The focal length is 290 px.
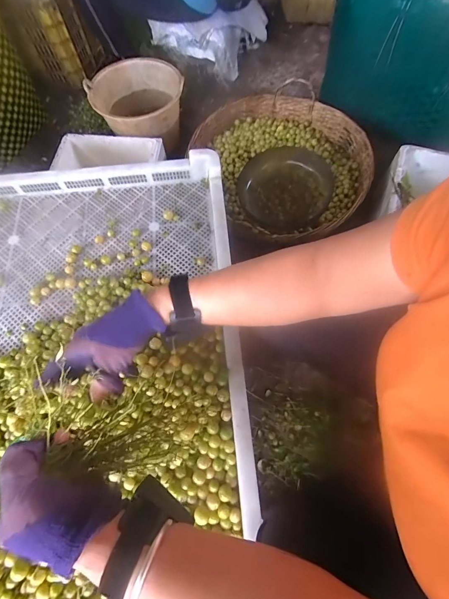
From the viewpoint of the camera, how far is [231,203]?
816mm

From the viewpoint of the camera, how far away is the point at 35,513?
0.812ft

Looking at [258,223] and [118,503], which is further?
[258,223]

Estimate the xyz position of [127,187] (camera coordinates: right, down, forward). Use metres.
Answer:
(-0.214, -0.249, 0.651)

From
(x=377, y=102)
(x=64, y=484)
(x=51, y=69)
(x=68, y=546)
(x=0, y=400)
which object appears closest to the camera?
(x=68, y=546)

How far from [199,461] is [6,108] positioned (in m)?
1.312

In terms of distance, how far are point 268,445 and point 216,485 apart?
35.5cm

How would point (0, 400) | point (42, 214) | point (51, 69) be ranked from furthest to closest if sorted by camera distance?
point (51, 69) → point (42, 214) → point (0, 400)

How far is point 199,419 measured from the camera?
44.8cm

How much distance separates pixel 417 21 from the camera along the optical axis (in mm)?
666

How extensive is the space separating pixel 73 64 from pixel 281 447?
1653mm

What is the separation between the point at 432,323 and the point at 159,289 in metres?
0.265

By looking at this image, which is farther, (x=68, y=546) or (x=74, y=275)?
(x=74, y=275)

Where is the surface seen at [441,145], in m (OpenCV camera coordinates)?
(0.739, -0.526, 0.979)

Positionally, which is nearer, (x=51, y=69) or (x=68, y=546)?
(x=68, y=546)

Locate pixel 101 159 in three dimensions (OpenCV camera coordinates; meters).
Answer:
(-0.412, -0.471, 0.985)

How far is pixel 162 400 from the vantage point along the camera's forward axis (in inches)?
17.75

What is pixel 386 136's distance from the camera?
3.358 feet

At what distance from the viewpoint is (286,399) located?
2.525ft

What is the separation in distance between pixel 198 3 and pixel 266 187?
983mm

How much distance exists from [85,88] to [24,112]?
317 mm

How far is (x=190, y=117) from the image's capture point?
1.246 metres

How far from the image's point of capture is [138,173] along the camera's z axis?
0.631m
